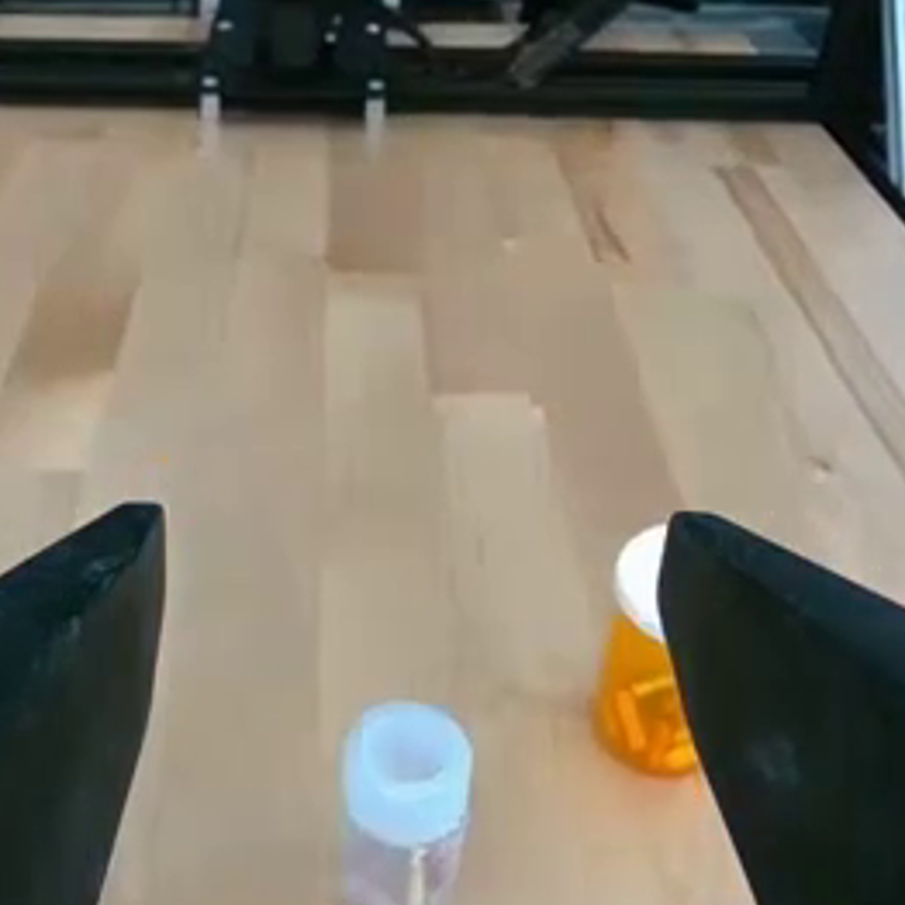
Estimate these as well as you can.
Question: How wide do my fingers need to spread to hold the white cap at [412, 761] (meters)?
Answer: 0.031 m

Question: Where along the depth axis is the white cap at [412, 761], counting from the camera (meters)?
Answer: 0.277 m

